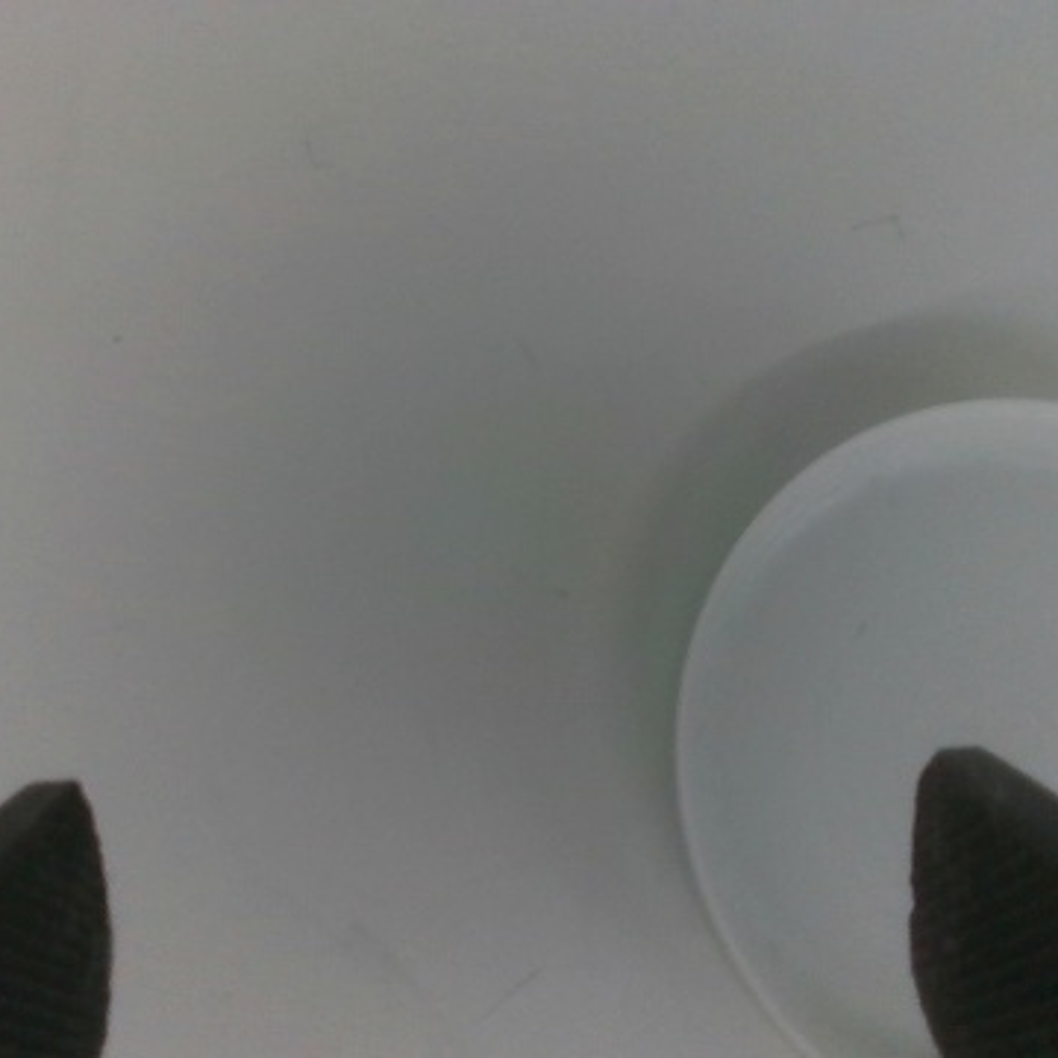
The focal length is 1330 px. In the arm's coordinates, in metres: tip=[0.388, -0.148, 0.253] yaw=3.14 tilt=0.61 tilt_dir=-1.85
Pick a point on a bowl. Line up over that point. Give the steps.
Bowl: pixel (1006, 648)
Spot straight below the gripper: (336, 850)
Error right in the picture ≈ 0.184 m
Error up in the picture ≈ 0.049 m
Picture right, in the arm's axes = (cos(yaw), sin(yaw)) = (cos(3.14), sin(3.14)) = (-1.000, 0.002)
Picture up, in the arm's axes = (-sin(yaw), cos(yaw)) = (-0.002, -1.000)
Move = error right * picture right + error up * picture up = 0.184 * (-1.000, 0.002) + 0.049 * (-0.002, -1.000) = (-0.184, -0.049) m
Target = tip + move = (0.388, -0.148) + (-0.184, -0.049) = (0.204, -0.197) m
Distance to move = sqrt((-0.184)^2 + (-0.049)^2) = 0.190 m
Lined up before the move (within 0.02 m)? 0.190 >= 0.02, so no
